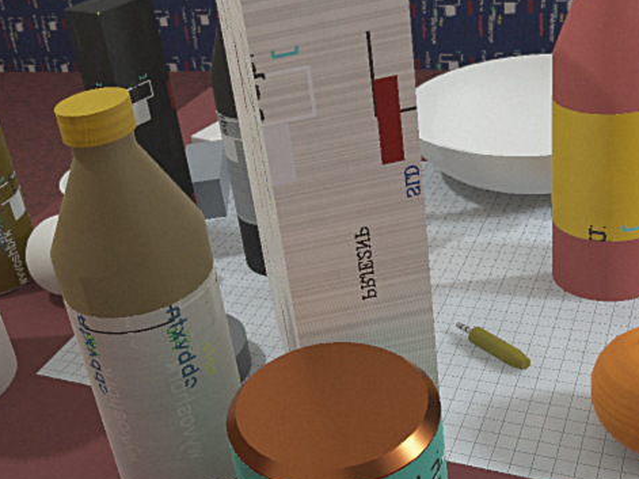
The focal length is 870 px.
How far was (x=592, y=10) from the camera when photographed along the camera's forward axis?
1.477ft

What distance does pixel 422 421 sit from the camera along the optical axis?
0.939ft

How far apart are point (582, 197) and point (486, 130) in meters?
0.239

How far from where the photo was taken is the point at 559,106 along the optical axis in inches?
18.91

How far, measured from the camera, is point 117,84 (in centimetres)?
54.6

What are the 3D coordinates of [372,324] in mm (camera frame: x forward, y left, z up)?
(336, -20, -33)

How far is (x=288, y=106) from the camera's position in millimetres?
289

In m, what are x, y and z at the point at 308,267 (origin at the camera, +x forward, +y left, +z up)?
(0.319, 0.004, -0.010)

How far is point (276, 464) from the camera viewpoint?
27.7 centimetres

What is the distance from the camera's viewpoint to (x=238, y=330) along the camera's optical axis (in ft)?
1.649

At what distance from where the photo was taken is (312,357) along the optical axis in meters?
0.322
